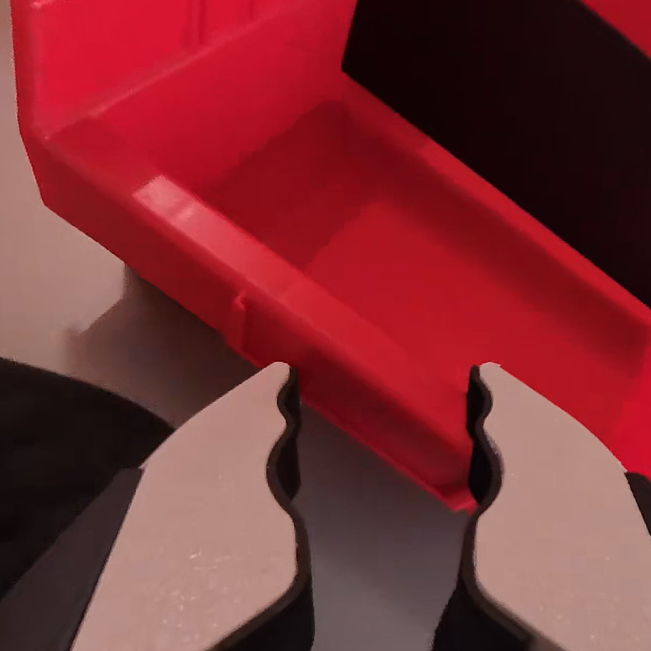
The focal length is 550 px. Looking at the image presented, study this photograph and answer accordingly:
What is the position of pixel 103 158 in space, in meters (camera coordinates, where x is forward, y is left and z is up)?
(0.144, 0.051, 0.037)

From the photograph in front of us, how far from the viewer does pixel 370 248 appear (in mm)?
220

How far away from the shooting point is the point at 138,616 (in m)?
0.067

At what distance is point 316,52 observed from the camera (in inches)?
9.00

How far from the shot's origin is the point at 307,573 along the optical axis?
0.071 meters

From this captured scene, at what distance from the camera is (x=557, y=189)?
0.748ft

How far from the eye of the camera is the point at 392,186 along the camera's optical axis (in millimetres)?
241

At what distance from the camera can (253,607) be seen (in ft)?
0.218

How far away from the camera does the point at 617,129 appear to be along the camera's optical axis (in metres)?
0.202

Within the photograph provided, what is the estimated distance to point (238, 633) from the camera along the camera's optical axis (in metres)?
0.063

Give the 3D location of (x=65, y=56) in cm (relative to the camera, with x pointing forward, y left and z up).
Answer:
(14.0, 5.6, 5.7)

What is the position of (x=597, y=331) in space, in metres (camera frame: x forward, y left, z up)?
(0.227, -0.120, -0.004)
